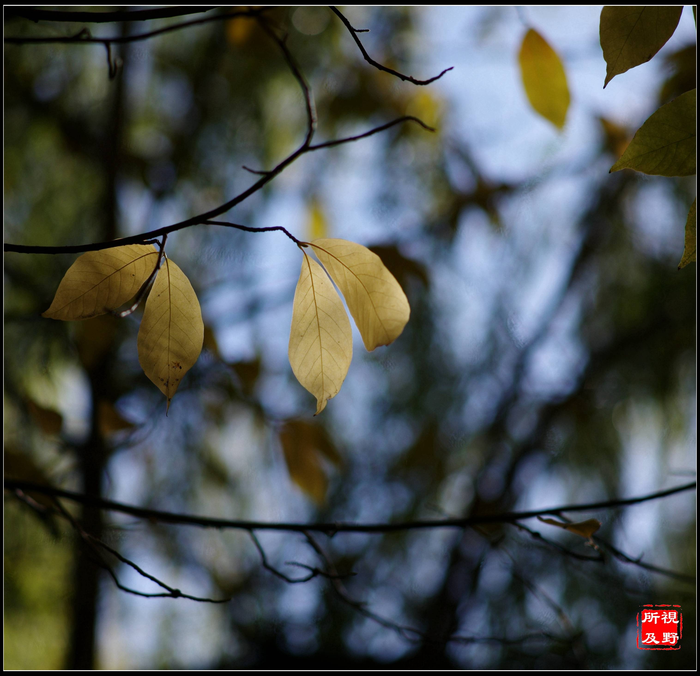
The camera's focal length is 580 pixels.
the yellow leaf at column 319, row 334 width estimate:
3.1 centimetres
the yellow leaf at column 319, row 334 depth:
28.9 centimetres
